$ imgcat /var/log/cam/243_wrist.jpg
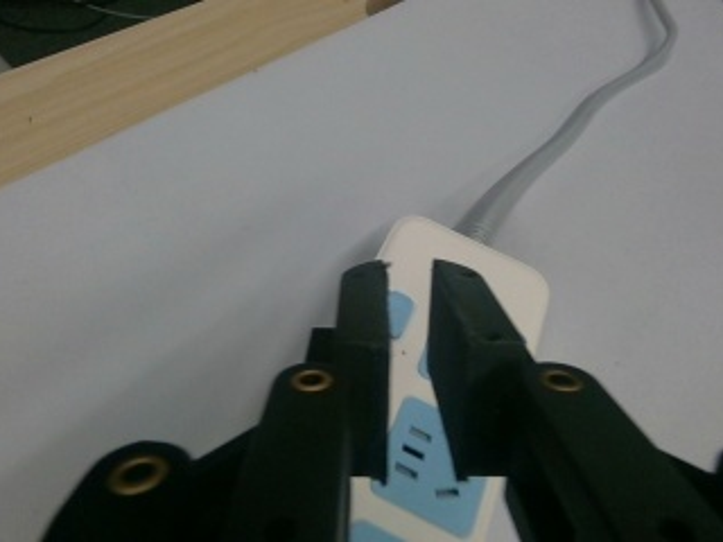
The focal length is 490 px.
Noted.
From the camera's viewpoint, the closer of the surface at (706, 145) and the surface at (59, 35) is the surface at (706, 145).
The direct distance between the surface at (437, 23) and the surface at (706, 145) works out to 7.6 in.
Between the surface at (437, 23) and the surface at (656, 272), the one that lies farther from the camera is the surface at (437, 23).
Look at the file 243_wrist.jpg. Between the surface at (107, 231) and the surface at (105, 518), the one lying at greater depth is the surface at (107, 231).
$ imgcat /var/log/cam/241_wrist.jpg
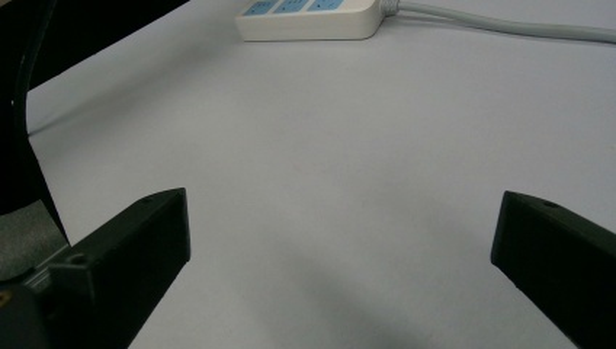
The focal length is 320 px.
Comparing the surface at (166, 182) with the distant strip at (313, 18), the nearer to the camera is the surface at (166, 182).
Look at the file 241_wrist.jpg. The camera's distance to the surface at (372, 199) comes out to 7.3 in.
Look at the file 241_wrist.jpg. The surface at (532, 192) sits 6.3 in from the camera.
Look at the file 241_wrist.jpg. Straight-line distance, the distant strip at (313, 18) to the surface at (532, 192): 9.7 in.
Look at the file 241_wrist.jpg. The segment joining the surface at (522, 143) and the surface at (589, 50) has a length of 3.9 in.
